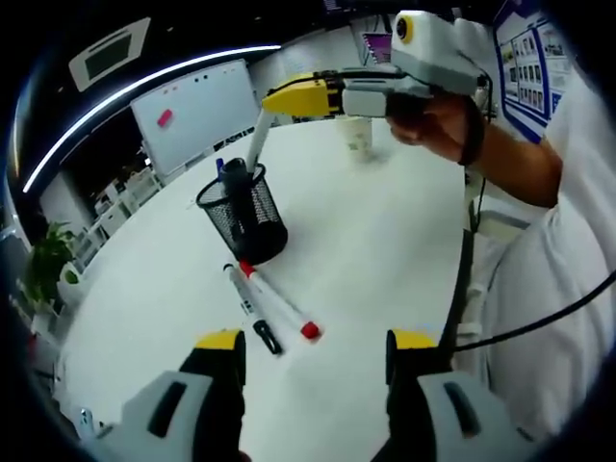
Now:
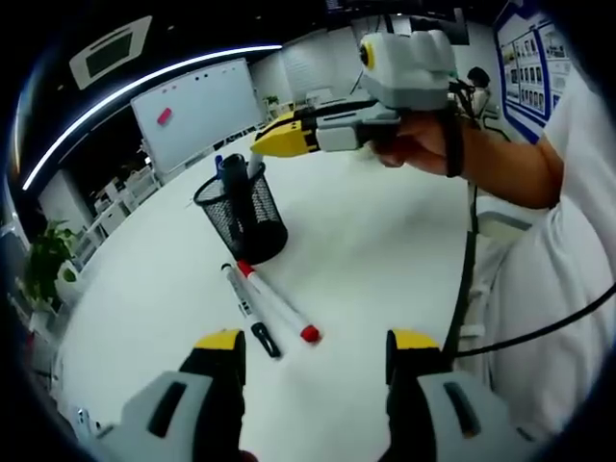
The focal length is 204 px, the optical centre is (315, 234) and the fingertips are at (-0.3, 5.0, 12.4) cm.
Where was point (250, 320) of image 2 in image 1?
[251, 318]
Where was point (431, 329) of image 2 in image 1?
[429, 328]
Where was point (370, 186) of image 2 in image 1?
[370, 185]
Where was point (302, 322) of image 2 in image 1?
[303, 320]
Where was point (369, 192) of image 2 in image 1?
[369, 192]
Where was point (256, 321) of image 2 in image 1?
[258, 319]
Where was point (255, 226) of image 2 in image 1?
[256, 227]
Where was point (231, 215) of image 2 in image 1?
[233, 216]
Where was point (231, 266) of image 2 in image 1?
[233, 266]
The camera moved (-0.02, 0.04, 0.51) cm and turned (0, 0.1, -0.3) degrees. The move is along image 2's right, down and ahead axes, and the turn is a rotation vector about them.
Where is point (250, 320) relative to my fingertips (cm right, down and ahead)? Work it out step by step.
Match in image 1: (251, 318)
Lens distortion: small
Corrected for the turn = (251, 318) rotated by (0, -0.1, 0.3) degrees = (250, 318)
Shift in y = 318 - 320 = -2 px, too small to triangulate
Depth ≈ 16.6 cm
Right of the camera ≈ -6.0 cm
Down from the camera ≈ 7.8 cm
From the fingertips = (right, down, depth) - fingertips = (-6.0, 7.8, 16.6) - (-0.3, 5.0, 12.4) = (-5.7, 2.8, 4.2) cm
Between the fingers? no
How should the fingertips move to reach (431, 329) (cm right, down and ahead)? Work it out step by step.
Match in image 1: (429, 328)
Lens distortion: too large to triangulate
Depth ≈ 13.1 cm
Right of the camera ≈ 9.3 cm
Down from the camera ≈ 7.6 cm
From the fingertips = (right, down, depth) - fingertips = (9.3, 7.6, 13.1) - (-0.3, 5.0, 12.4) = (9.6, 2.6, 0.7) cm
Between the fingers? no
